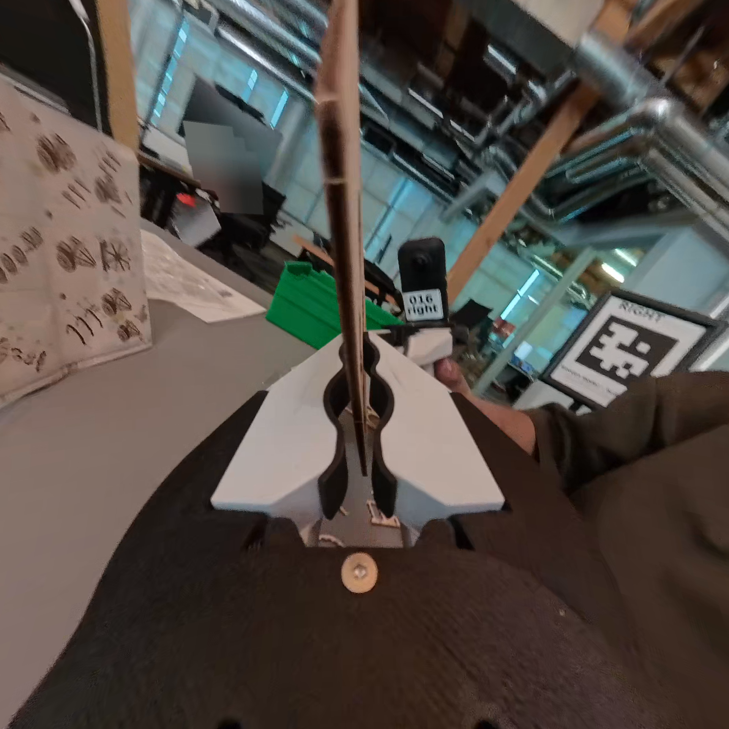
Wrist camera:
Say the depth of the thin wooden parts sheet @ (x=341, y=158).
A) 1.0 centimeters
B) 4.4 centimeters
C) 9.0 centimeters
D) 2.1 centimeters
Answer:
B) 4.4 centimeters
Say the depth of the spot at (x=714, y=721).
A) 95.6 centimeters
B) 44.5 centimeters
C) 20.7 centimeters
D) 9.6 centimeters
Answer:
C) 20.7 centimeters
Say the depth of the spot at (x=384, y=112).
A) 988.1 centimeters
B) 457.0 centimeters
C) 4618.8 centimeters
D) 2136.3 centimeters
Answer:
B) 457.0 centimeters
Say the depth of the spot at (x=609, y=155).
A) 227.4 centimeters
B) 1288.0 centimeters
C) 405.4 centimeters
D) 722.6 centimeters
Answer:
A) 227.4 centimeters
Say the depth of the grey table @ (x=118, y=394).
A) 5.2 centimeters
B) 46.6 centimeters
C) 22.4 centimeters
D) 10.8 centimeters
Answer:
C) 22.4 centimeters
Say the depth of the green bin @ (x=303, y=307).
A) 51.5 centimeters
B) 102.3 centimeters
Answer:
A) 51.5 centimeters
